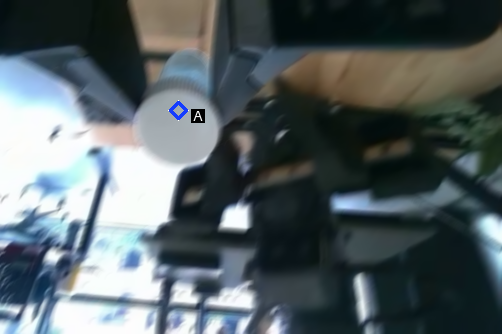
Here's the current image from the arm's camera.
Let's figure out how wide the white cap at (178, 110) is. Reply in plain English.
Best guess: 2.5 cm.

